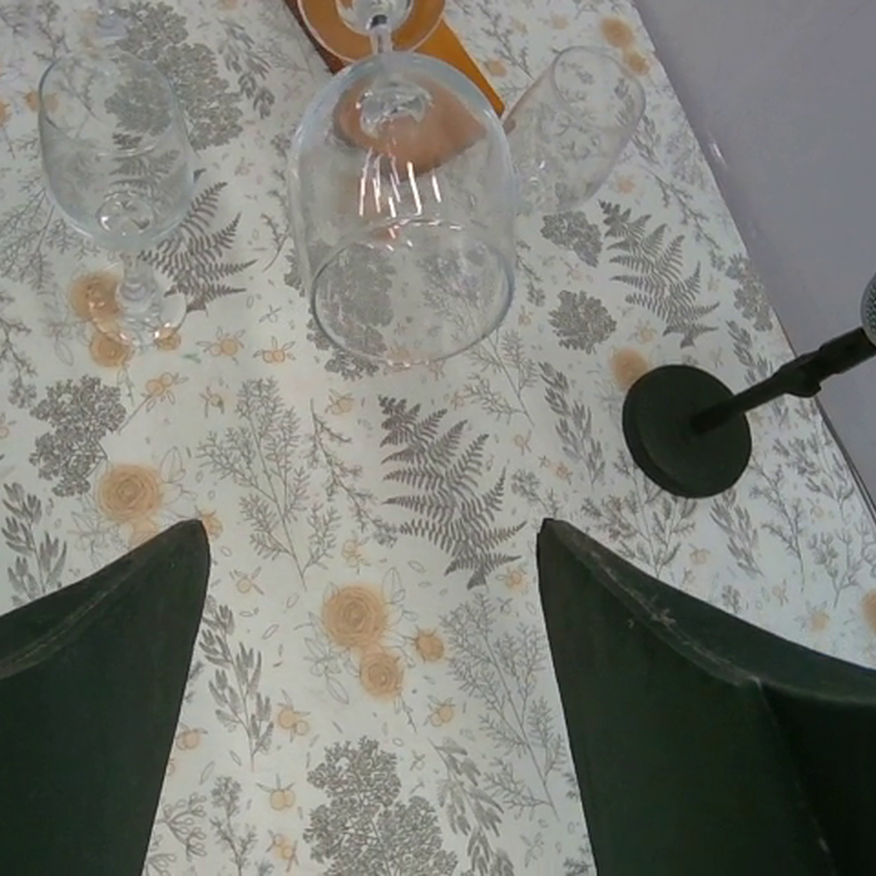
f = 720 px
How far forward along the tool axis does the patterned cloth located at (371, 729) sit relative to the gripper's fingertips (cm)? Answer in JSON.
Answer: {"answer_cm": 8}
